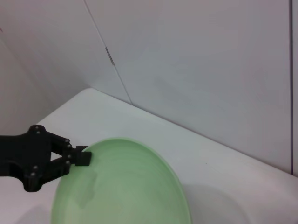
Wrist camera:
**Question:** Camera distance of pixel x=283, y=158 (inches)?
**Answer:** Around 17.0 in

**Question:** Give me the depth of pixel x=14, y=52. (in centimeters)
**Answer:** Around 121.9 cm

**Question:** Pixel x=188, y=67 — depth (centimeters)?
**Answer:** Around 44.2 cm

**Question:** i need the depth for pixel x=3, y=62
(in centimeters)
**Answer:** Around 133.7 cm

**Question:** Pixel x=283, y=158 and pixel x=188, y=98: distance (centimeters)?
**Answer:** Around 17.9 cm

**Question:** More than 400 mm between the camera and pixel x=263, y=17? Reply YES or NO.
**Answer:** NO

